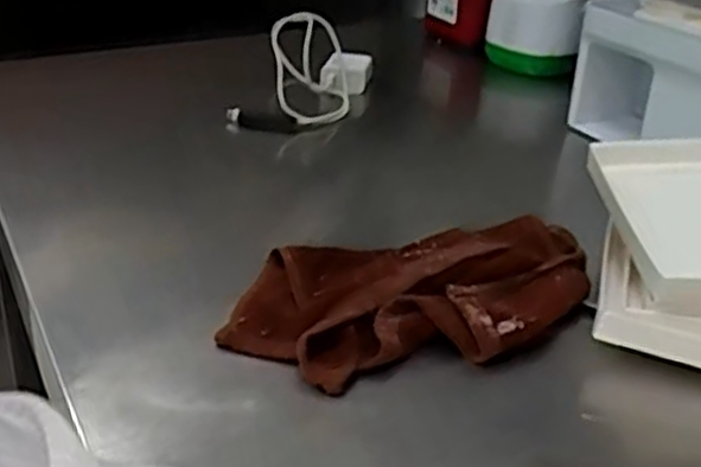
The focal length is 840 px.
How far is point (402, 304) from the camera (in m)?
0.556
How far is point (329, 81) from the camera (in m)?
0.901
